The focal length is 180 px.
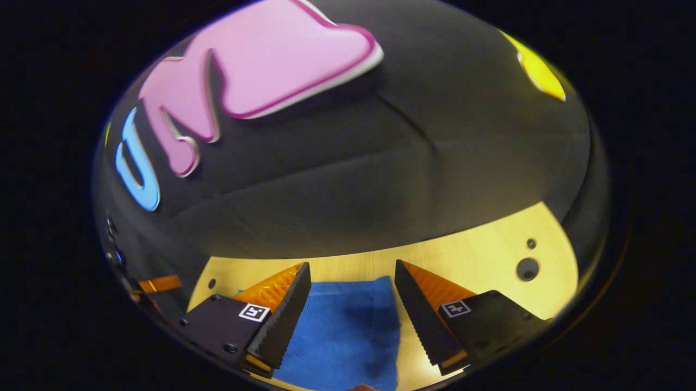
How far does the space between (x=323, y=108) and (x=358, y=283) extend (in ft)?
1.013

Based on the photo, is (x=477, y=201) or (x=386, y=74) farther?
(x=477, y=201)

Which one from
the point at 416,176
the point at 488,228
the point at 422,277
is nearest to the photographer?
the point at 422,277

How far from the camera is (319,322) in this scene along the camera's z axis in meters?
0.224

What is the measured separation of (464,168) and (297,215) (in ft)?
0.879

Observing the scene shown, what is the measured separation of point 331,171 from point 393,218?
13.7cm

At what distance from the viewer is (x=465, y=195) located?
234mm

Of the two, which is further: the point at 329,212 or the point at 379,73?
the point at 329,212

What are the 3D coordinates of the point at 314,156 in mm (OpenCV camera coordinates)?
(-41, -58, 196)

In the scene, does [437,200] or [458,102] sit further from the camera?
[437,200]

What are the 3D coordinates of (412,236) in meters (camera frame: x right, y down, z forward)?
(0.126, 0.082, 0.319)

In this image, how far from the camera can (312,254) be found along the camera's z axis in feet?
1.237

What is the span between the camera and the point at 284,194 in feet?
0.799

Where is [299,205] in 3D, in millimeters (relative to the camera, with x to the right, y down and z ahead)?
(-76, 10, 261)

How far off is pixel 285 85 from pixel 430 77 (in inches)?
5.71

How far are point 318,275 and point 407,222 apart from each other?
22.0 cm

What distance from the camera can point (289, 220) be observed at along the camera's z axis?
0.288 meters

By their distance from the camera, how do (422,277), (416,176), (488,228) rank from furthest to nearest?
1. (488,228)
2. (416,176)
3. (422,277)

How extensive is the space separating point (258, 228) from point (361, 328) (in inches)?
11.16

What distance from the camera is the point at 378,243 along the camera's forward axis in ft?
1.097

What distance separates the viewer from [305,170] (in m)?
0.211

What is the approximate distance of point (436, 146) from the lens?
177 millimetres

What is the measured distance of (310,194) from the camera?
0.797 ft
